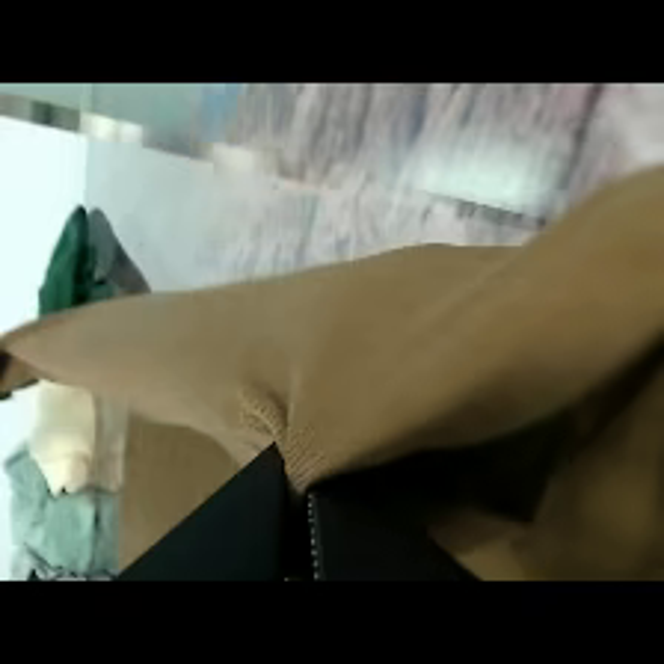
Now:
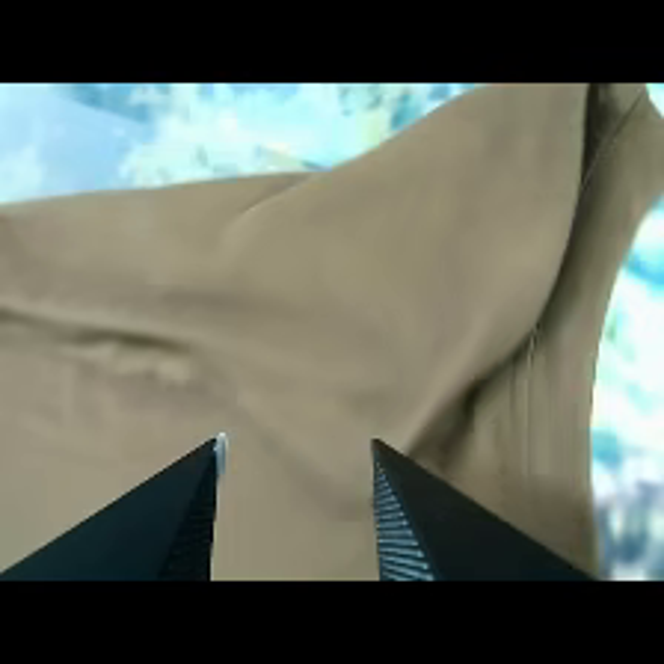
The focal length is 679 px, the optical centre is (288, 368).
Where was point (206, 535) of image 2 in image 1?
on the gripper
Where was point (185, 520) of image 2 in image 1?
on the gripper
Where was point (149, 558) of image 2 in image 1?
on the gripper
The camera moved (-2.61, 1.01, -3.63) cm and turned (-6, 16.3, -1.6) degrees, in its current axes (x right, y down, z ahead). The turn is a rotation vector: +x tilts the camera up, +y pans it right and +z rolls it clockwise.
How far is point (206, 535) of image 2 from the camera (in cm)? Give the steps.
Match in image 1: it moves with the camera, so can't triangulate
Depth by eye ≈ 18.3 cm
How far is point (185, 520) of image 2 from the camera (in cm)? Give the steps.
Match in image 1: it moves with the camera, so can't triangulate
Depth by eye ≈ 15.5 cm
